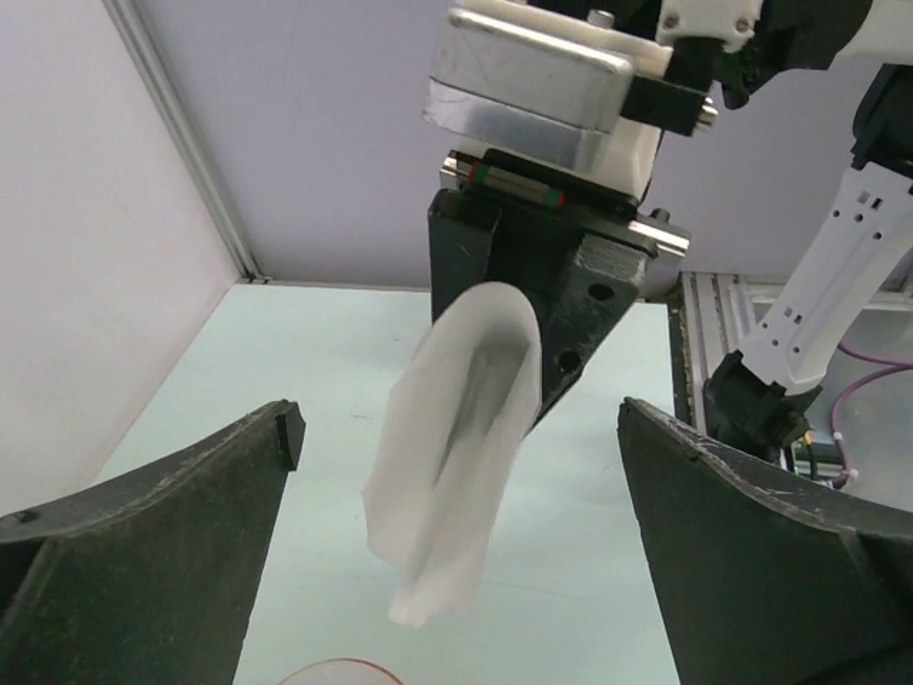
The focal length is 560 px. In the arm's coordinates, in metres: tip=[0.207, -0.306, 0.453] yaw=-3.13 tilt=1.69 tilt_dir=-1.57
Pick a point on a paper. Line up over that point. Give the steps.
Paper: pixel (414, 493)
Going straight down, the gripper lands at: (465, 461)
Offset right in the image ≈ -0.017 m
Offset up in the image ≈ -0.004 m
Image right, in the arm's axes = (cos(yaw), sin(yaw)) = (cos(-3.13), sin(-3.13)) = (-1.000, -0.012)
Image up, in the arm's axes = (-sin(yaw), cos(yaw)) = (0.012, -1.000)
Move = offset right * image right + offset up * image up = -0.017 * (-1.000, -0.012) + (-0.004) * (0.012, -1.000) = (0.017, 0.004) m
Target = tip + move = (0.207, -0.306) + (0.017, 0.004) = (0.224, -0.302) m
Length of the move = sqrt(0.017^2 + 0.004^2) = 0.017 m
Lined up before moving (within 0.02 m)? 0.017 < 0.02, so yes
